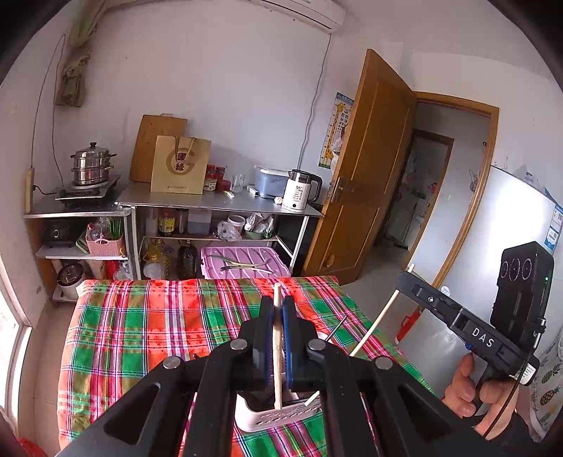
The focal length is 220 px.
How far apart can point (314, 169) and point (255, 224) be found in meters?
0.689

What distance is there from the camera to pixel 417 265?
2591 millimetres

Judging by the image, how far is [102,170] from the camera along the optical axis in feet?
2.717

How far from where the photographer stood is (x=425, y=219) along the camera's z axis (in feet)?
8.051

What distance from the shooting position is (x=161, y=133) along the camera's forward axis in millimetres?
1080

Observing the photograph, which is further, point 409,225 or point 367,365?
point 409,225

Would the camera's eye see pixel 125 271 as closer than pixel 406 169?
Yes

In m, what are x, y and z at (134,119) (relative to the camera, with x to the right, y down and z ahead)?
(-0.925, -0.811, 0.971)

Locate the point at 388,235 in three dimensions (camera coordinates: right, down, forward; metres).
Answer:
(1.962, -0.186, 3.539)

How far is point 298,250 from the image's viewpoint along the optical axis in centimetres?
144.9

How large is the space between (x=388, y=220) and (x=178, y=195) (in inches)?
130.77

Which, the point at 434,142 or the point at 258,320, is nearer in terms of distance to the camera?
the point at 258,320

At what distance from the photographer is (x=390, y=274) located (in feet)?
8.428

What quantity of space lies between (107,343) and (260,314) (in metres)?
0.421

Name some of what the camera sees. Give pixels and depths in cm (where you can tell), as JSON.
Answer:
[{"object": "plaid-covered table", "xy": [140, 327], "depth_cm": 36.8}, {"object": "pale wooden chopstick", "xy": [277, 351]}, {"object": "pink utensil holder", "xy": [267, 418], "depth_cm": 24.0}]

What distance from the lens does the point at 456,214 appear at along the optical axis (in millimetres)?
2034

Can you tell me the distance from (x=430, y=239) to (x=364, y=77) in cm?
227.8

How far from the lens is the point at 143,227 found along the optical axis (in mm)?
1186
